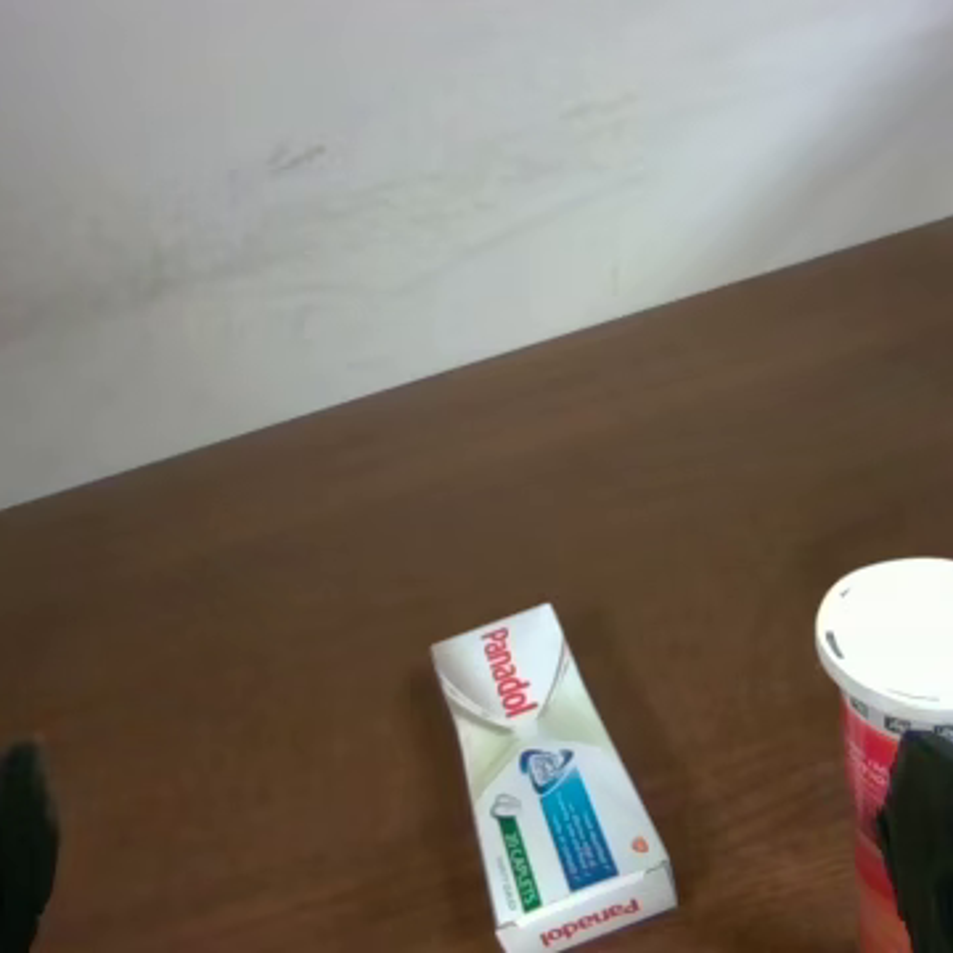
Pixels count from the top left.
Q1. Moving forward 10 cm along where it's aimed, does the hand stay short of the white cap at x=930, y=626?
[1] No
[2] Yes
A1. 1

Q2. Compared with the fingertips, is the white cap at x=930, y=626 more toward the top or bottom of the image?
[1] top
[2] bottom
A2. 1

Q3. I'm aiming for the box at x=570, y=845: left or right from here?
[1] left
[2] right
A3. 2

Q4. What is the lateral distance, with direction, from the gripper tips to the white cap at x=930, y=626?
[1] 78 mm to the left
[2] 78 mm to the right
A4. 2

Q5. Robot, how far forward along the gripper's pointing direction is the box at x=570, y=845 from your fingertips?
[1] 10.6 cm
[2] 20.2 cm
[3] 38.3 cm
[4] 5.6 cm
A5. 1

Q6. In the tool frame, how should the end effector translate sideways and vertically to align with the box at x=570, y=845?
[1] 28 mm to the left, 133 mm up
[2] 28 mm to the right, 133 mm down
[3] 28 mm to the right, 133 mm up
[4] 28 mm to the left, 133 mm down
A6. 2

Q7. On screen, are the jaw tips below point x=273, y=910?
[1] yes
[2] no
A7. 2

